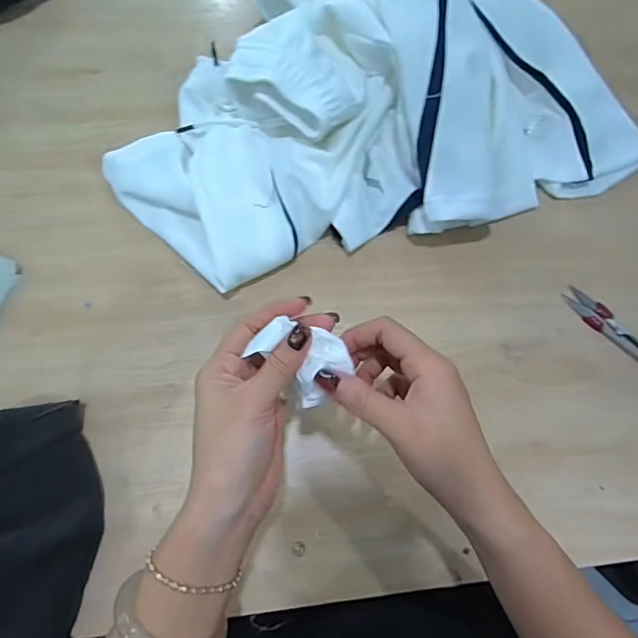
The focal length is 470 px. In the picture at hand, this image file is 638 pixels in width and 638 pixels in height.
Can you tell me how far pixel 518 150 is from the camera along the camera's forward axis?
50.2 centimetres

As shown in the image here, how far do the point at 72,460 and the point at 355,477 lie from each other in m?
0.251

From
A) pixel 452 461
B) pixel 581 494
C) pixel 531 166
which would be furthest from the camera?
pixel 531 166

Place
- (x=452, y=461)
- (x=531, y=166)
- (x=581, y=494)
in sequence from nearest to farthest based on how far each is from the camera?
(x=452, y=461) → (x=581, y=494) → (x=531, y=166)

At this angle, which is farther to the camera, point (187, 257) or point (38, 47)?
point (38, 47)

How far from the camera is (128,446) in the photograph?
424mm

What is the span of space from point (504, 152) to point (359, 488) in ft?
1.201

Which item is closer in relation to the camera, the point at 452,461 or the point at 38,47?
the point at 452,461

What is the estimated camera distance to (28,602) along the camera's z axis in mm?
368

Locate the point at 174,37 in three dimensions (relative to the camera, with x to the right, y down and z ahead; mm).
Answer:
(-181, -352, 565)

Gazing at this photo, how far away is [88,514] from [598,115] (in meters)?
0.656

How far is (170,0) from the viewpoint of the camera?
573 millimetres

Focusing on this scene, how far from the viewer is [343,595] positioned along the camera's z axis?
0.405m

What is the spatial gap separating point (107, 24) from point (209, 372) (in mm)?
509

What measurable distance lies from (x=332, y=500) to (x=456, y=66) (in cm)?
41.4

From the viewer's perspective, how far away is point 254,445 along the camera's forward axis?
0.915ft

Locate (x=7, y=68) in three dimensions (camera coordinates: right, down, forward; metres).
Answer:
(-0.368, -0.296, 0.530)

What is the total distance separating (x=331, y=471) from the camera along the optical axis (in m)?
0.435

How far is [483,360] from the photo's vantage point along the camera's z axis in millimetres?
476

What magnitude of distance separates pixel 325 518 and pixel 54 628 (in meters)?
0.228

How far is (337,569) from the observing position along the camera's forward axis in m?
0.410

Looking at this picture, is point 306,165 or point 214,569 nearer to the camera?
point 214,569

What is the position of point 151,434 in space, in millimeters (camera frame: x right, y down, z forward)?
(-155, 106, 432)
